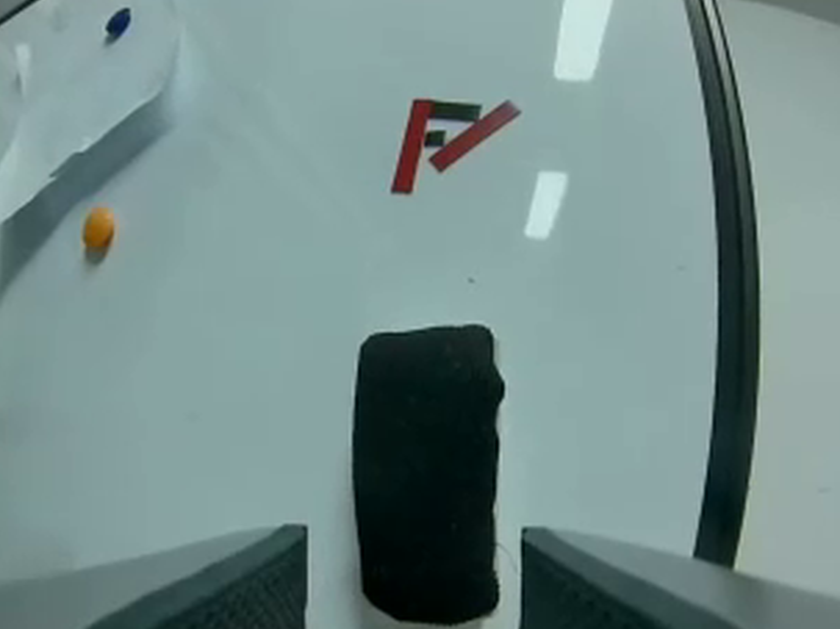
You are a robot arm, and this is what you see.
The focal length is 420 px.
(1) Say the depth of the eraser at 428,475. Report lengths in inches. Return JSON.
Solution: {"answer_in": 5.9}
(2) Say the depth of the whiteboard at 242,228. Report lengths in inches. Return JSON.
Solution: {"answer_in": 8.7}
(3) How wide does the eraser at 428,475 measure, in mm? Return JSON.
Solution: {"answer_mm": 56}
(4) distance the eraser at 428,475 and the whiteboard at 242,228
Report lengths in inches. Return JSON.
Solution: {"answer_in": 6.4}
